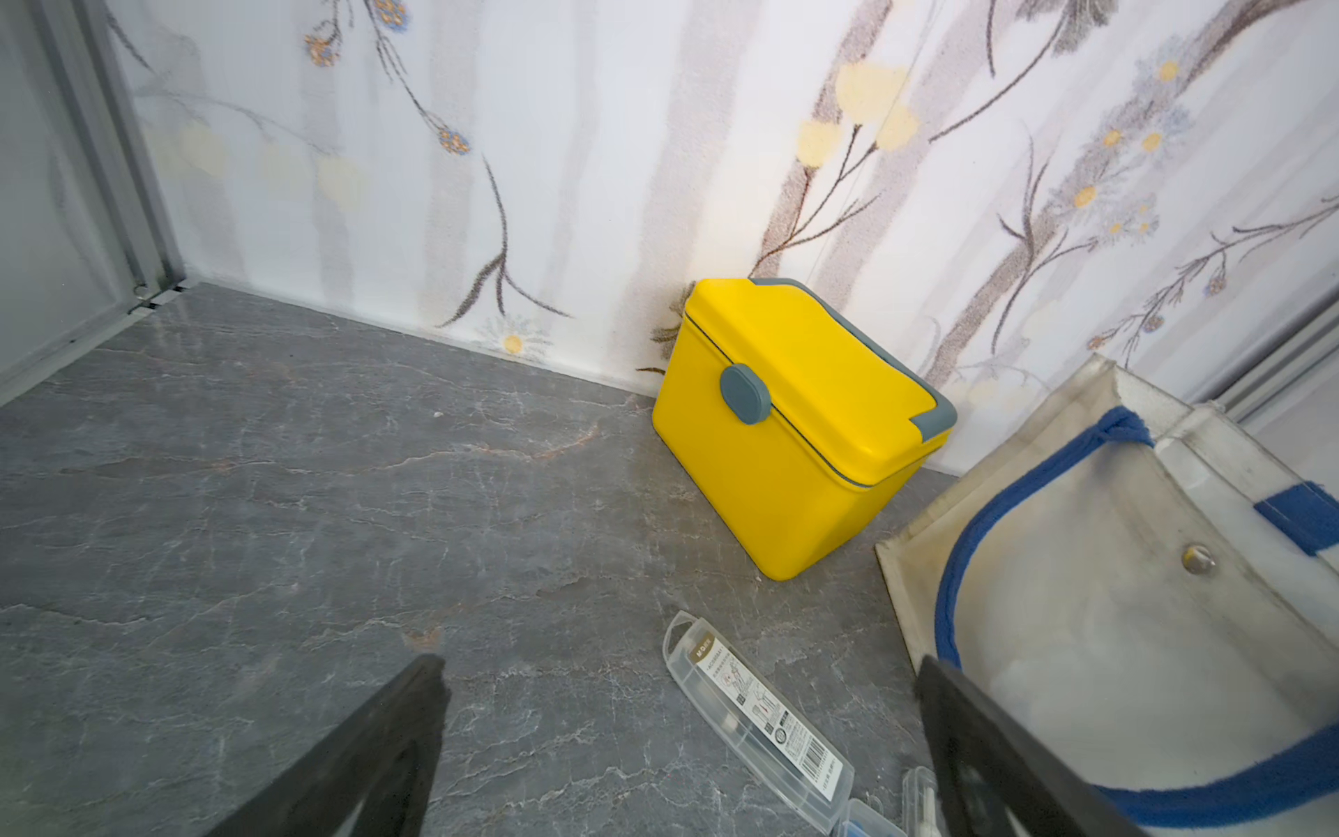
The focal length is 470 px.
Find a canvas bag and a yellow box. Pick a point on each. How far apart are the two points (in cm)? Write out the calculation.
Canvas bag: pixel (1164, 672), depth: about 21.7 cm
Yellow box: pixel (797, 423), depth: about 32.5 cm
Difference in the image plane: about 17.9 cm
Depth difference = 32.5 - 21.7 = 10.8 cm
Straight-line distance = sqrt(difference in the image plane^2 + depth difference^2) = sqrt(17.9^2 + 10.8^2) = 20.9 cm
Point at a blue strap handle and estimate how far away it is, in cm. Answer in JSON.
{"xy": [1201, 800], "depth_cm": 18.9}
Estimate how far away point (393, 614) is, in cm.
27.5
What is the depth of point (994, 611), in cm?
30.4
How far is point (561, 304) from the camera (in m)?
0.484
